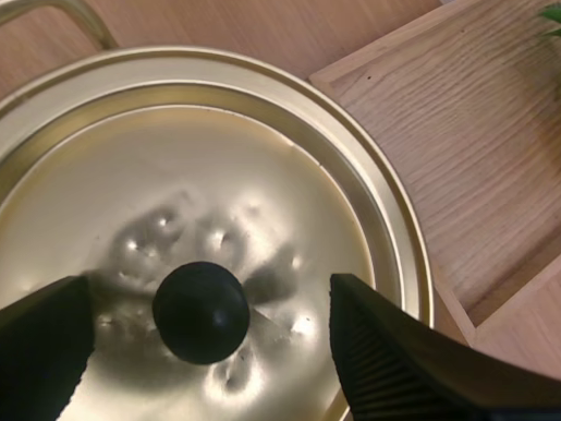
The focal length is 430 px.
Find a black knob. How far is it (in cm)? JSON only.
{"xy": [199, 303], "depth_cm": 10.8}
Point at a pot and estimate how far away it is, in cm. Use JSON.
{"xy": [136, 164], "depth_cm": 14.0}
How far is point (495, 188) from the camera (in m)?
0.25
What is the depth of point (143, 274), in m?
0.13
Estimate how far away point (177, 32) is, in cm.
22.2
